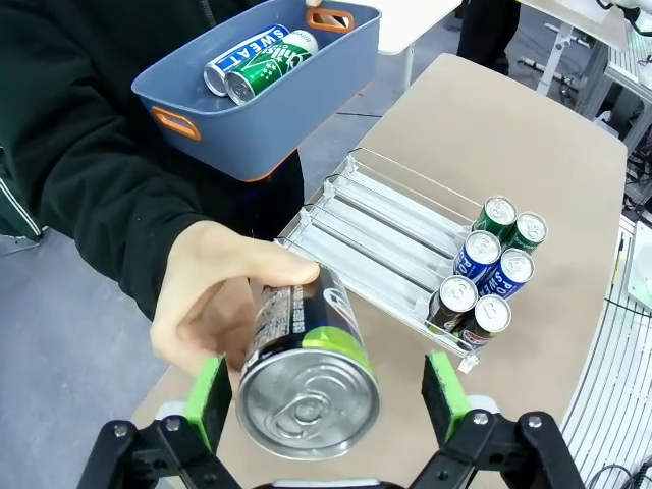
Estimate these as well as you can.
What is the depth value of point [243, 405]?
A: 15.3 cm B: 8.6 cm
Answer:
A
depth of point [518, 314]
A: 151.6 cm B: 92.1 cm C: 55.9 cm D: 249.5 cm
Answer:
C
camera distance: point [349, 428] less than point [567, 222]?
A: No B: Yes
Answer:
B
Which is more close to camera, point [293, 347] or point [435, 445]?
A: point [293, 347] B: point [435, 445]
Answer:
A
